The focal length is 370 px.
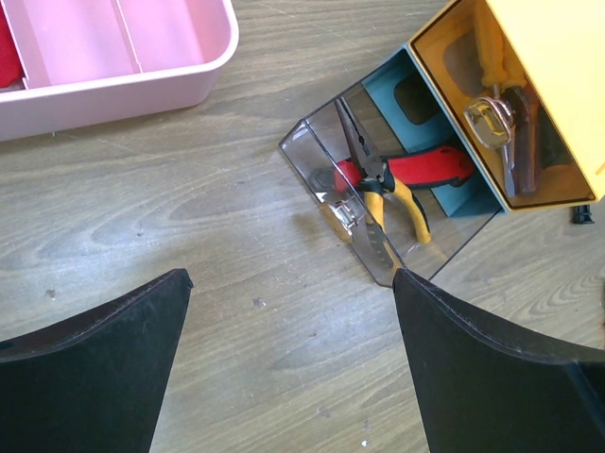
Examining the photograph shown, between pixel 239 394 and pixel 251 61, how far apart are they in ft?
0.92

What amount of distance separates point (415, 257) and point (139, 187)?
10.10 inches

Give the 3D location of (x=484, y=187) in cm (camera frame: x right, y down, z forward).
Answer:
(17.9, -4.4, 36.7)

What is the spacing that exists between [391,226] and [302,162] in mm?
107

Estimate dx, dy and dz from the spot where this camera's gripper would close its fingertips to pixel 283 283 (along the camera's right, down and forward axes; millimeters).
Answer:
(-12, 26, 169)

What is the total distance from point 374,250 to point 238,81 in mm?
184

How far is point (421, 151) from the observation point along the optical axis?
1.135ft

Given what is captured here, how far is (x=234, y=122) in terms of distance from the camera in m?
0.31

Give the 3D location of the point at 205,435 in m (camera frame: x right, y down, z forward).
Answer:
(-0.079, 0.162, 0.290)

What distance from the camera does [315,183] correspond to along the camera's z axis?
12.73 inches

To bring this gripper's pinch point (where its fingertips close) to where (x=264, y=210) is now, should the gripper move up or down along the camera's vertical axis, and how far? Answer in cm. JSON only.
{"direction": "up", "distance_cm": 3.6}

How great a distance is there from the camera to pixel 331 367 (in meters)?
0.33

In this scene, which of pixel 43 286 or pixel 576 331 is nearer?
pixel 43 286

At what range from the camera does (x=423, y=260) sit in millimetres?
366

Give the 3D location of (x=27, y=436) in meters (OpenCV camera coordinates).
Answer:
(-0.051, 0.038, 0.067)

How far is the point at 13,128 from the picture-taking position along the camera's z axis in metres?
0.23

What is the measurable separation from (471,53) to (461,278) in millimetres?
214

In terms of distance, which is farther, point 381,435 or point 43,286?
point 381,435

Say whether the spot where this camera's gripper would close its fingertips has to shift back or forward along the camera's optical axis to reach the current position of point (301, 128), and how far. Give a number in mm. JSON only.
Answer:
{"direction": "forward", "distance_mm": 133}

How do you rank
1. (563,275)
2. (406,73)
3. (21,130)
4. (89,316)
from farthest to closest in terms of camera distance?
(563,275), (406,73), (21,130), (89,316)

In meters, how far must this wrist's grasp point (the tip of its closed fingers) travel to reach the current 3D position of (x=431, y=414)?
0.07

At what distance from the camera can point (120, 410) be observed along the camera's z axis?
9.6 cm

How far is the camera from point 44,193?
0.865 feet

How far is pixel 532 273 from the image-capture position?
1.368 ft

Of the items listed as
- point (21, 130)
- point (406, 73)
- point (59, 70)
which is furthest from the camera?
point (406, 73)

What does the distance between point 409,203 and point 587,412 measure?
285 mm
